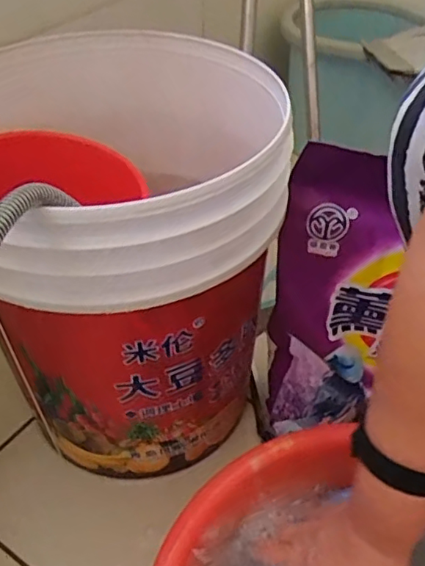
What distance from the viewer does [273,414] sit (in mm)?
635

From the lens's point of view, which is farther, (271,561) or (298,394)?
(298,394)

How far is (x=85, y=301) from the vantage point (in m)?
0.39

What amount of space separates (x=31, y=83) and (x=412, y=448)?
0.47m

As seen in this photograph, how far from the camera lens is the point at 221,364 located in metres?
0.52

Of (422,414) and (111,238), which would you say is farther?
(111,238)

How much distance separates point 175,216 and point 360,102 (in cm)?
61.9

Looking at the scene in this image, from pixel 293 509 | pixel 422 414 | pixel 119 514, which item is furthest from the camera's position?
pixel 119 514

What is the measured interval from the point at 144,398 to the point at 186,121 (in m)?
0.29

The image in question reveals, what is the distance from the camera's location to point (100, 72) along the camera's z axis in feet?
1.93

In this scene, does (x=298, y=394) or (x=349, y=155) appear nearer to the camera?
(x=349, y=155)

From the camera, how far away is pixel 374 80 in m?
0.89

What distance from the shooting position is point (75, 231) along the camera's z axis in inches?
13.96

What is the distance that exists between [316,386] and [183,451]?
0.16 meters

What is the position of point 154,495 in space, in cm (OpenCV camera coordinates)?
(-6.4, 23.4, 59.3)

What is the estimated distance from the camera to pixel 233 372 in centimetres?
55.4

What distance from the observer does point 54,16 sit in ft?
2.22

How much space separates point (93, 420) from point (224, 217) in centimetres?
25.0

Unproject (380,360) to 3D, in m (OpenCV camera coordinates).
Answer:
(0.098, 0.046, 0.324)

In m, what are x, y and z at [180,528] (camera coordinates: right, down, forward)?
(-0.026, 0.202, 0.441)

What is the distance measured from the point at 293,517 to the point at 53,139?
1.365 ft

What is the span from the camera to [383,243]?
0.53 m

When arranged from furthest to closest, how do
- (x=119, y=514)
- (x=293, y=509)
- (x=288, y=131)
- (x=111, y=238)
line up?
(x=119, y=514)
(x=293, y=509)
(x=288, y=131)
(x=111, y=238)
